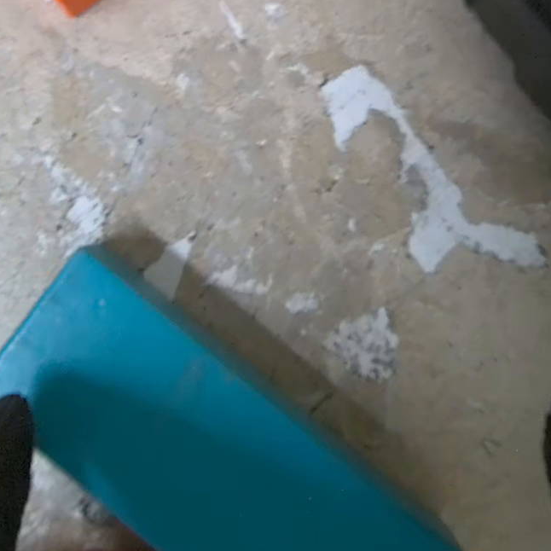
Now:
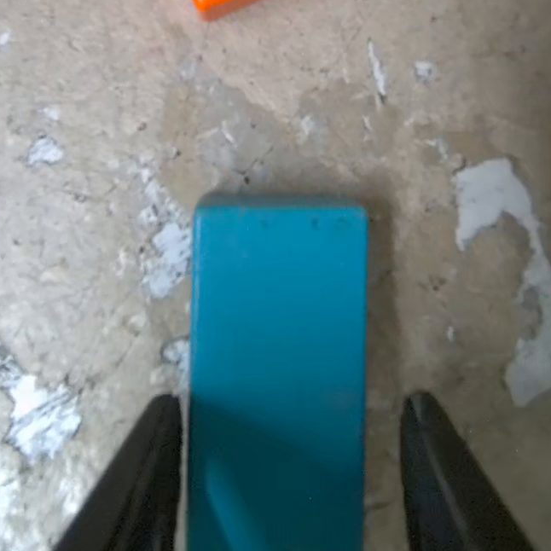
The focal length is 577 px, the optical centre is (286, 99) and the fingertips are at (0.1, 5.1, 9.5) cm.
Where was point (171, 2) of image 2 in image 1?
[41, 10]
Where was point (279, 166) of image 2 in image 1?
[166, 123]
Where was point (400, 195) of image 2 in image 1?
[278, 119]
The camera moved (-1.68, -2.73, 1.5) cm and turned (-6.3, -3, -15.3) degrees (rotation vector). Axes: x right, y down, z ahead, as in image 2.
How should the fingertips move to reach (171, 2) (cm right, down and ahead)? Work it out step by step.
Same point in image 1: (41, 10)
Lens distortion: small
With the camera's turn undone = (41, 10) rotated by (6.3, 3, 15.3) degrees = (110, -112)
Shift in y = -112 - 2 = -114 px
Pixels from centre = -112 - 99 = -211 px
Depth = (focal length * move down - pixels from centre * move ahead) / shift = (577 * (-2.73) - (-211) * 1.5) / (-114) = (-1575.21 - (-316.5)) / (-114) = -1258.71 / (-114) = 11.0 cm
Right of the camera ~ -2.2 cm
Down from the camera ~ -1.7 cm
Offset = (right, down, depth) - fingertips = (-2.2, -1.7, 11.0) - (0.1, 5.1, 9.5) = (-2.3, -6.8, 1.5) cm
Between the fingers? no
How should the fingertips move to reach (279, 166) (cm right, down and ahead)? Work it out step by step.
Same point in image 1: (166, 123)
Lens distortion: small
With the camera's turn undone = (166, 123) rotated by (6.3, 3, 15.3) degrees = (203, 32)
Shift in y = 32 - 166 = -134 px
Pixels from centre = 32 - 99 = -67 px
Depth = (focal length * move down - pixels from centre * move ahead) / shift = (577 * (-2.73) - (-67) * 1.5) / (-134) = (-1575.21 - (-100.5)) / (-134) = -1474.71 / (-134) = 11.0 cm
Right of the camera = (x - centre x) * depth / focal length = (279 - 286) * 11.0 / 577 = -0.1 cm
Down from the camera = (y - centre y) * depth / focal length = (166 - 99) * 11.0 / 577 = 1.3 cm
Offset = (right, down, depth) - fingertips = (-0.1, 1.3, 11.0) - (0.1, 5.1, 9.5) = (-0.2, -3.8, 1.5) cm
Between the fingers? no
